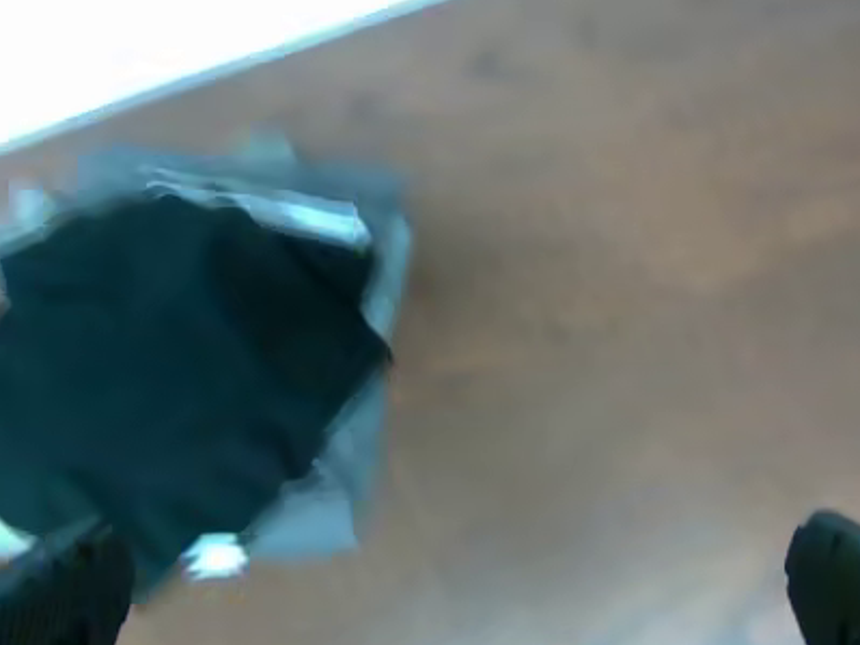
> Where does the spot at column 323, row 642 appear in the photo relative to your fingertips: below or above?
below
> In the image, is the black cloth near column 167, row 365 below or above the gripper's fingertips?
above
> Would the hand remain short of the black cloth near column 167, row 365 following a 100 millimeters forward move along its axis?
yes
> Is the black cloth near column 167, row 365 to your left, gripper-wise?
yes
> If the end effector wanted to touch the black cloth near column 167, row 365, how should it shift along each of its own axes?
left by 141 millimeters / down by 102 millimeters / forward by 215 millimeters
